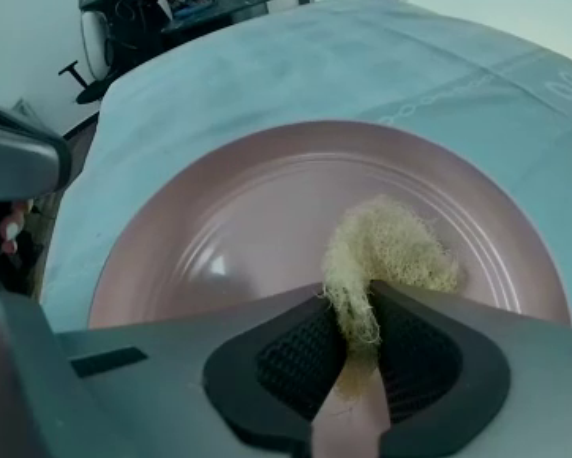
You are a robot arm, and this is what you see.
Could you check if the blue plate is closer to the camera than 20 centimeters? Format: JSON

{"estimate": null}

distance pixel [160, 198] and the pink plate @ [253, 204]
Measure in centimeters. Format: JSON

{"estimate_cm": 6.6}

